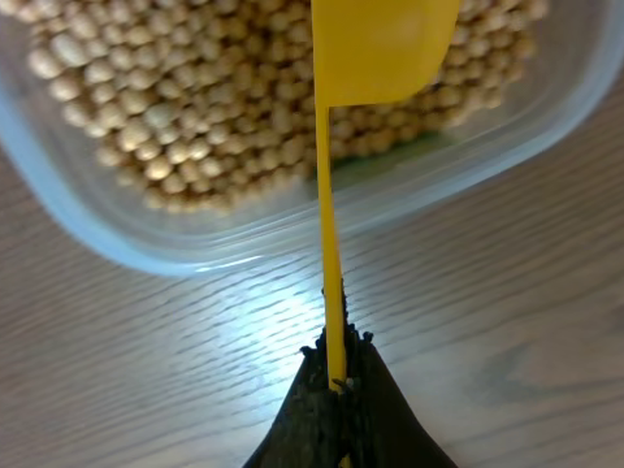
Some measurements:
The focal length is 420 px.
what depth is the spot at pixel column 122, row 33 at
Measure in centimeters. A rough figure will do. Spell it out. eleven centimetres
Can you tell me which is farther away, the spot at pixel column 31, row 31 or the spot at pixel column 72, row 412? the spot at pixel column 72, row 412
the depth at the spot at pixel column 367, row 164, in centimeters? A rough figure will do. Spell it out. thirteen centimetres
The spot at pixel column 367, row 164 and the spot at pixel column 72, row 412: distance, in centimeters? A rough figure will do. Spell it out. twenty centimetres
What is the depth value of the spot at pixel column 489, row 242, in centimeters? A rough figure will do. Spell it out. twenty centimetres
